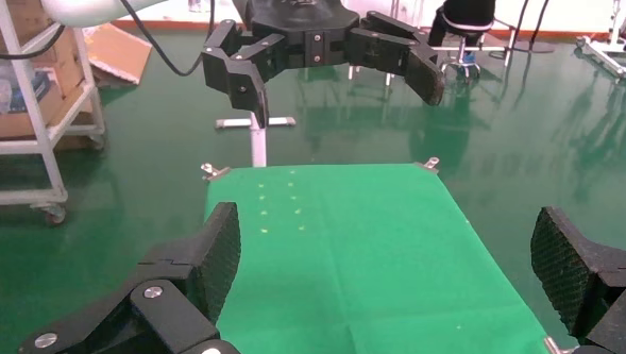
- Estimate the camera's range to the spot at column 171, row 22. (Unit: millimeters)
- The spot at column 171, row 22 sits about 3962 mm away.
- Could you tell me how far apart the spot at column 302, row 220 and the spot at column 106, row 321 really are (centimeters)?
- The distance is about 92.3 cm.
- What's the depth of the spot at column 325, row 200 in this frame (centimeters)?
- Depth: 108.4 cm.
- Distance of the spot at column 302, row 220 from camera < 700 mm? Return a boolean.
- False
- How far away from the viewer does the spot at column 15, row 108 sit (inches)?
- Roughly 63.9 in.
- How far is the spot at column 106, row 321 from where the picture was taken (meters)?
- That's 0.098 m.
